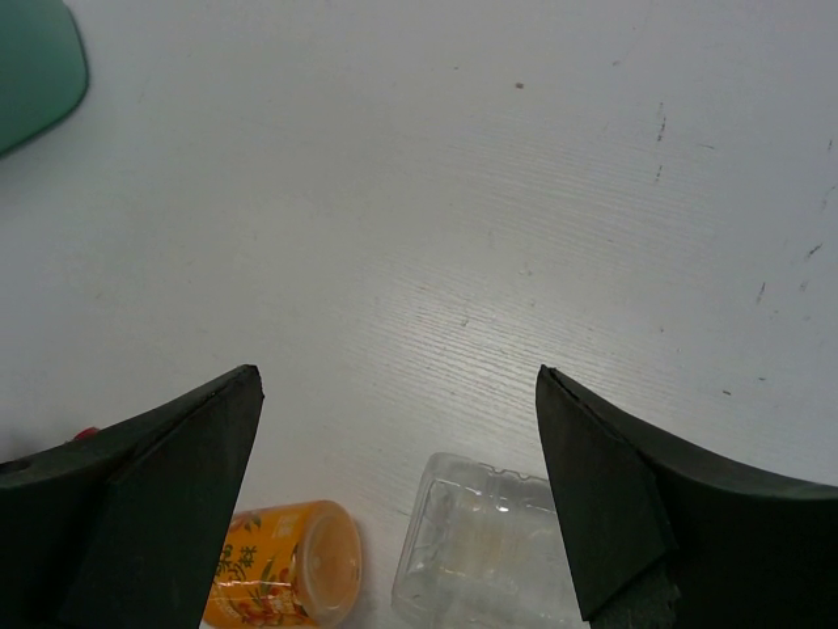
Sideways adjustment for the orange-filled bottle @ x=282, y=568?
Left by 0.061 meters
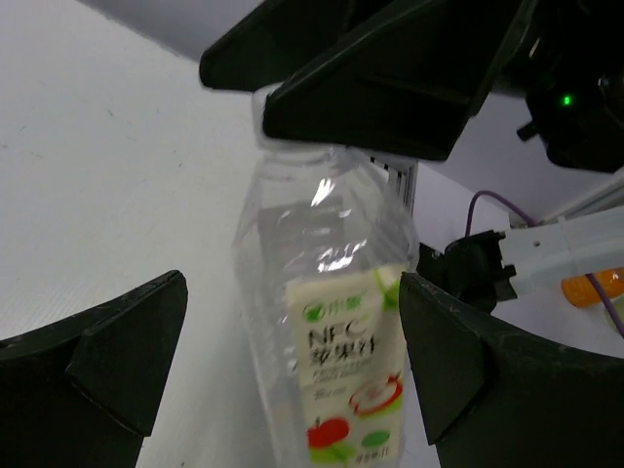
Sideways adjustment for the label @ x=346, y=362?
Right by 0.026 meters
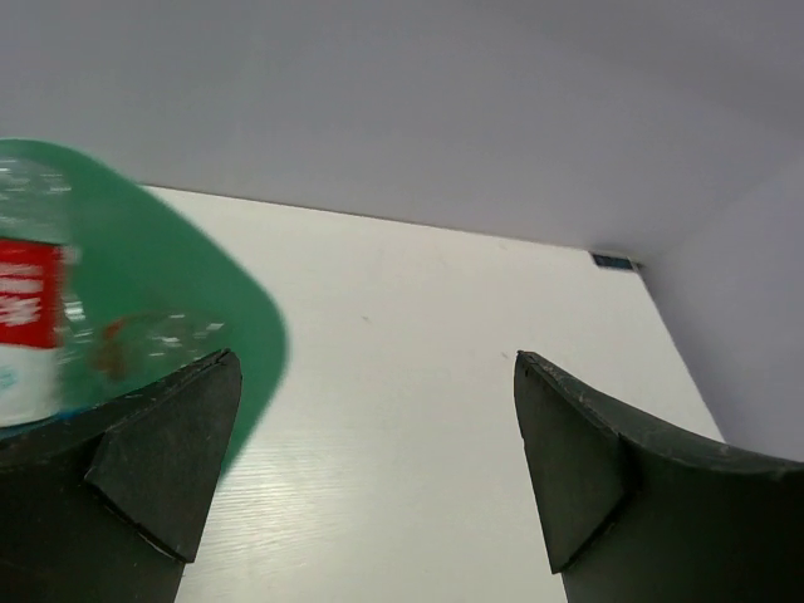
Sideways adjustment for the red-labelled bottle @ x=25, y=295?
Left by 0.167 meters
